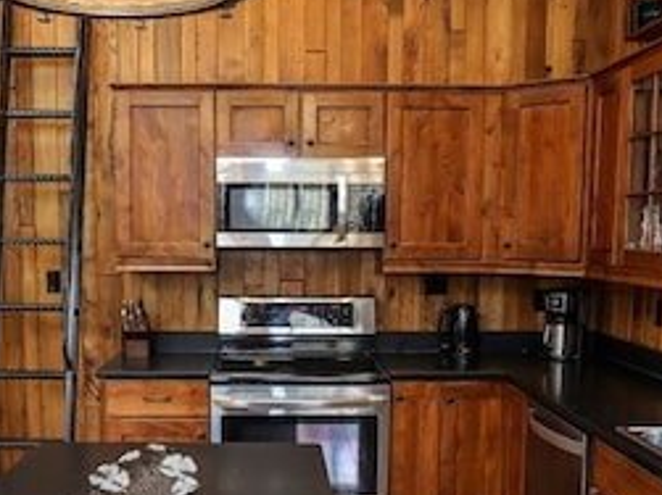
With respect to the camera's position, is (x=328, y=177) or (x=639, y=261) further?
(x=328, y=177)

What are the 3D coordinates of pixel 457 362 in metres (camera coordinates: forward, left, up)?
(3.96, -0.58, -0.54)

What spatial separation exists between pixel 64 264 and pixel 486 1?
7.86 ft

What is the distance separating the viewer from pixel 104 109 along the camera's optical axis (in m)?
4.14

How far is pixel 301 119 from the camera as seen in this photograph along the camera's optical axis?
3908 millimetres

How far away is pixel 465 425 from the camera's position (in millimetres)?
3700

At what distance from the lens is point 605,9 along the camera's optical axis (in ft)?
13.9

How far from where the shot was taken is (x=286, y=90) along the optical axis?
12.8 ft

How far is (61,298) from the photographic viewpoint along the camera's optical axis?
13.5 feet

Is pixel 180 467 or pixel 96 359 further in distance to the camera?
pixel 96 359

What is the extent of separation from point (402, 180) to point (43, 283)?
181cm

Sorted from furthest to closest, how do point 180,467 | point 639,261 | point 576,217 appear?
point 576,217
point 639,261
point 180,467

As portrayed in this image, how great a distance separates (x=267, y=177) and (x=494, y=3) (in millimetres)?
1417

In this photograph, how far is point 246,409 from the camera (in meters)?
3.54

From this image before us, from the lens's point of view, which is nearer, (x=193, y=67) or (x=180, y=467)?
(x=180, y=467)

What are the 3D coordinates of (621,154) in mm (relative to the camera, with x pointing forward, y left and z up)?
(3370, -1104, 346)

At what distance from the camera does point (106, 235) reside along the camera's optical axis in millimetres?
4123

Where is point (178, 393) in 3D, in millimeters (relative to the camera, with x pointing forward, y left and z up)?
(3653, 672, -645)

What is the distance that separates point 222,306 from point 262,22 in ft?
4.48

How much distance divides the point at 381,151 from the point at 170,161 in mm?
954

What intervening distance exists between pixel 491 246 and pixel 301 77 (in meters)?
1.21

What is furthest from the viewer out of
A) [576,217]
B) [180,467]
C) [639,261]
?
[576,217]

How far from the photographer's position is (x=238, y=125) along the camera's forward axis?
3881mm
